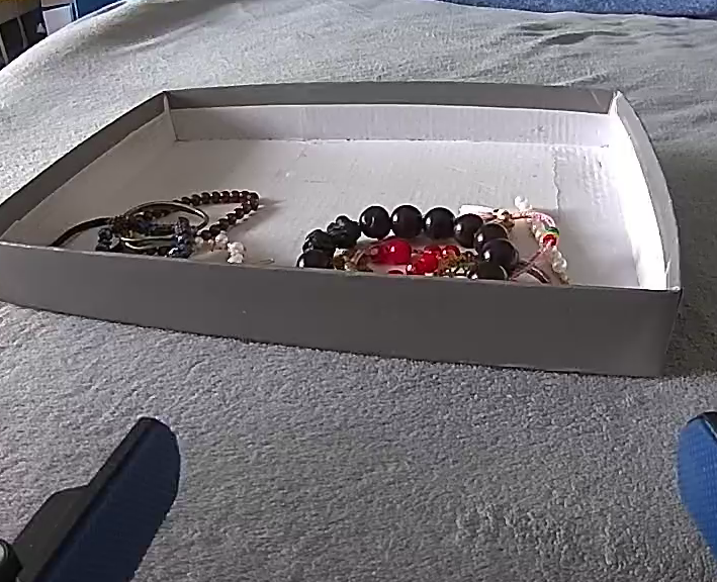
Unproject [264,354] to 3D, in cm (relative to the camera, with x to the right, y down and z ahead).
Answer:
(-3.4, 2.3, 22.5)

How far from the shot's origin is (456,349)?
206 mm

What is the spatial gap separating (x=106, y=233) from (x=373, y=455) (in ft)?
0.604

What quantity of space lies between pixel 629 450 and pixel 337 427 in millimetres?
90

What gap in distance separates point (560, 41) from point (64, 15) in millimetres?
1812

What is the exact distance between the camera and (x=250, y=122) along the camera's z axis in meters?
0.387

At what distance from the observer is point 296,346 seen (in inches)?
8.92

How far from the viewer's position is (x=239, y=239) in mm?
293

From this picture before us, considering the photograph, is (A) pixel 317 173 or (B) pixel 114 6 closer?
(A) pixel 317 173

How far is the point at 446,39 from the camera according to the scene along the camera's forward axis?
582 mm

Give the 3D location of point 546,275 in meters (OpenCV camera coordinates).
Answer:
(0.073, -0.006, 0.234)

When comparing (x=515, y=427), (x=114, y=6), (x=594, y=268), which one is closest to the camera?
(x=515, y=427)

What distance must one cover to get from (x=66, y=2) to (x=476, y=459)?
6.999 feet

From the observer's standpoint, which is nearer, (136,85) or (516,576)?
(516,576)

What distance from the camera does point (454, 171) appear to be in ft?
1.075

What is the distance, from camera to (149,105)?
379mm

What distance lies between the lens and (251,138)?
1.287ft

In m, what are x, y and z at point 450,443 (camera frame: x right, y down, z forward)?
(0.027, 0.046, 0.184)

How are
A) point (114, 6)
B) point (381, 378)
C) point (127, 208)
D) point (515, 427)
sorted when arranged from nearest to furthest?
point (515, 427), point (381, 378), point (127, 208), point (114, 6)

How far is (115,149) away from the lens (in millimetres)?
351

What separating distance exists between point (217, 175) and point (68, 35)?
492mm

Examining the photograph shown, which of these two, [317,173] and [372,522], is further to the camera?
[317,173]

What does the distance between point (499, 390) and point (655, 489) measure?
2.43 inches
